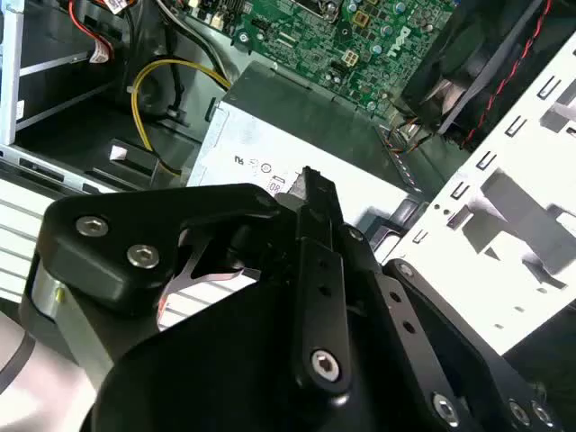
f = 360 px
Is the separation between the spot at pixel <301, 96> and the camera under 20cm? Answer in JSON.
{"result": false}
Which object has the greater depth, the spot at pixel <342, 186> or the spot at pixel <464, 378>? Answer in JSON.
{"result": "spot at pixel <342, 186>"}
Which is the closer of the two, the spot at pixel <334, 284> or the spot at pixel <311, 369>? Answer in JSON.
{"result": "spot at pixel <311, 369>"}
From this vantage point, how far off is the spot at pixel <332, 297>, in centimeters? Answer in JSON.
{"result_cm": 8}
